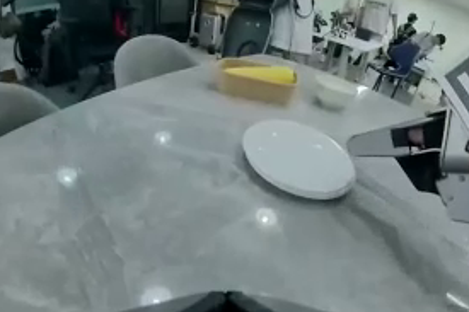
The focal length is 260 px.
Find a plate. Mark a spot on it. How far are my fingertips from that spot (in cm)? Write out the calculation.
Where the fingertips would meet: at (236, 286), depth ≈ 11.0 cm
Plate: at (295, 159), depth ≈ 34.3 cm
Ahead = object depth − fingertip depth = 34.3 − 11.0 = 23.3 cm
Right of the fingertips ≈ 9.7 cm
Down from the fingertips ≈ -6.6 cm
Straight-line distance = √(ahead² + right² + down²) = √(23.3² + 9.7² + (-6.6)²) = 26.1 cm
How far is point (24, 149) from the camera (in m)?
0.298
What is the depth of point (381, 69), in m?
2.716
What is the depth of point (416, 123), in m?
0.210
